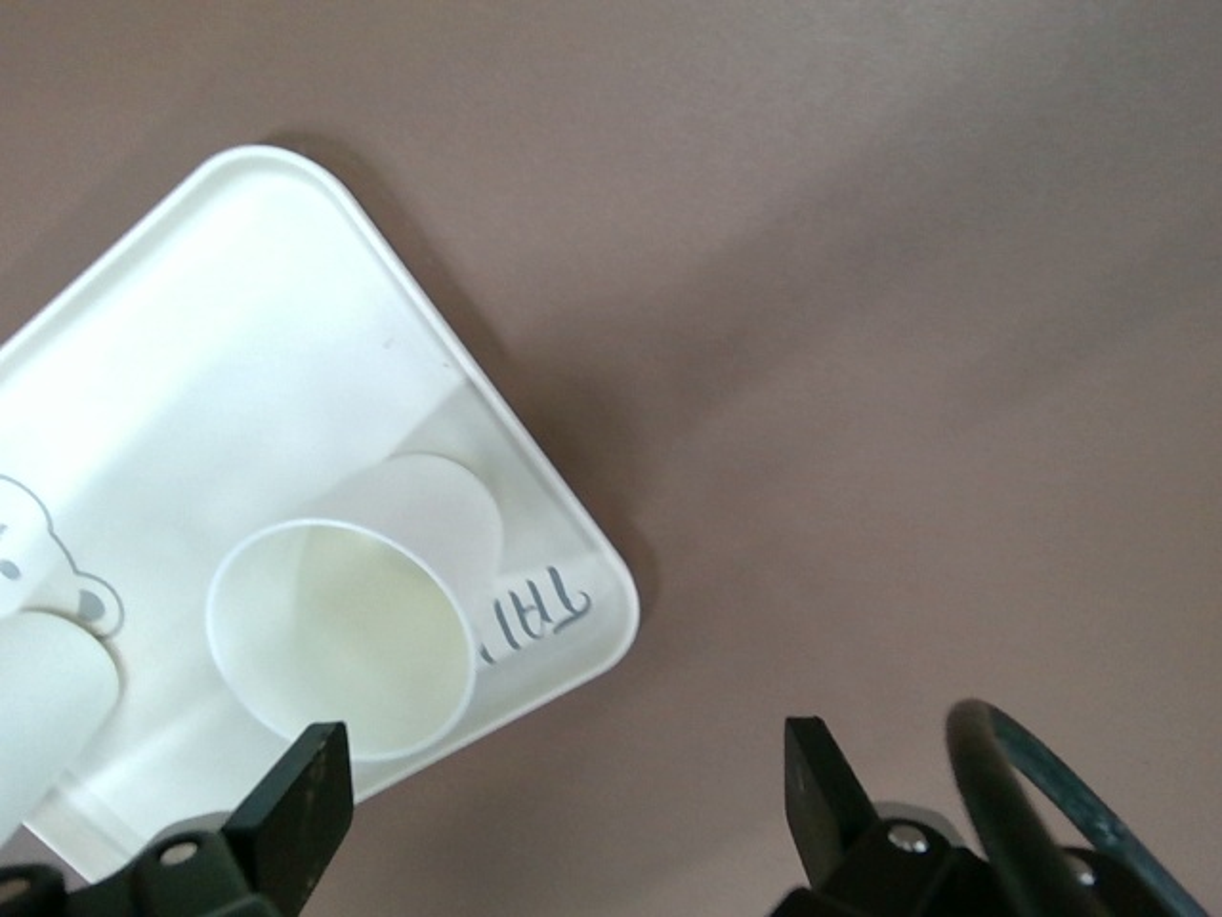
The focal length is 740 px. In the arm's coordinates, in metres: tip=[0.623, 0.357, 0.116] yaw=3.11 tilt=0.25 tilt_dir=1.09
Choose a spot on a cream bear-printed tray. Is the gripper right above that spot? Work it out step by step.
Cream bear-printed tray: at (249, 352)
Going straight down, the gripper lands at: (618, 516)
Error right in the image ≈ -0.131 m
Error up in the image ≈ 0.062 m
Image right, in the arm's axes = (cos(yaw), sin(yaw)) = (cos(3.11), sin(3.11)) = (-1.000, 0.032)
Image up, in the arm's axes = (-sin(yaw), cos(yaw)) = (-0.032, -1.000)
Move = error right · image right + error up · image up = -0.131 · (-1.000, 0.032) + 0.062 · (-0.032, -1.000) = (0.129, -0.066) m
New position = tip + move = (0.623, 0.357) + (0.129, -0.066) = (0.752, 0.291) m
Distance to move = √(0.129² + (-0.066)²) = 0.145 m
Lined up (within 0.02 m)? 0.145 ≥ 0.02, so no
